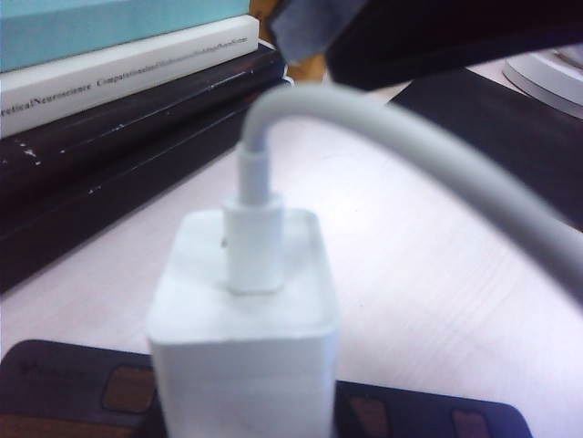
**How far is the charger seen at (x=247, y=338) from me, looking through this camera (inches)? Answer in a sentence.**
Along the camera's viewing axis, the charger seen at (x=247, y=338) is 2.9 in out.

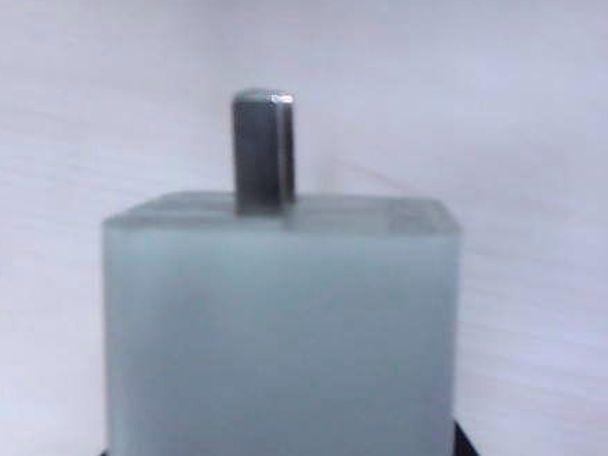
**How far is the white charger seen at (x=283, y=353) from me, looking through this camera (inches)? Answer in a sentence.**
Along the camera's viewing axis, the white charger seen at (x=283, y=353) is 3.0 in out.

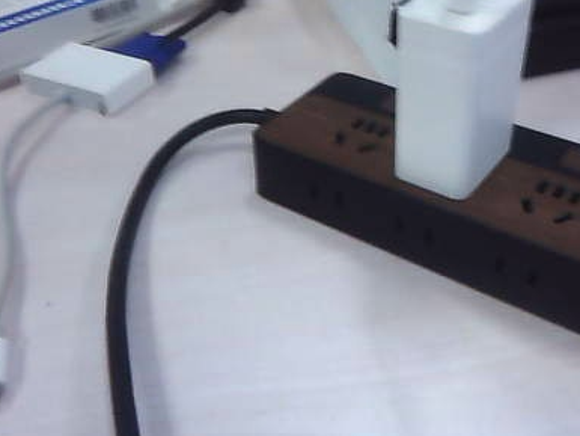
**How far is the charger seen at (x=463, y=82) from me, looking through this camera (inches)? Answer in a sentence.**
Along the camera's viewing axis, the charger seen at (x=463, y=82) is 8.9 in out.

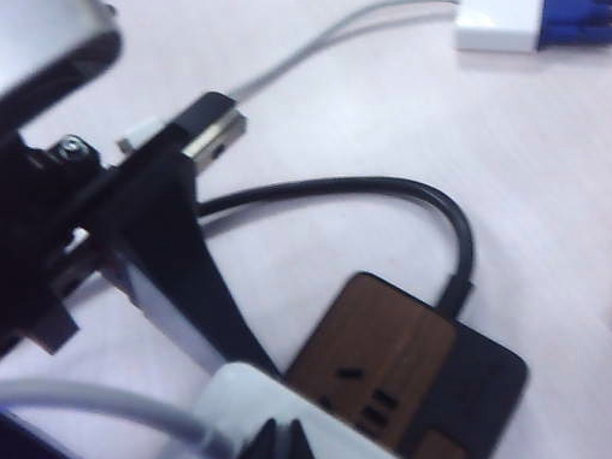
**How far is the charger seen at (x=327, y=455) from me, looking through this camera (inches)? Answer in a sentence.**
Along the camera's viewing axis, the charger seen at (x=327, y=455) is 4.4 in out.

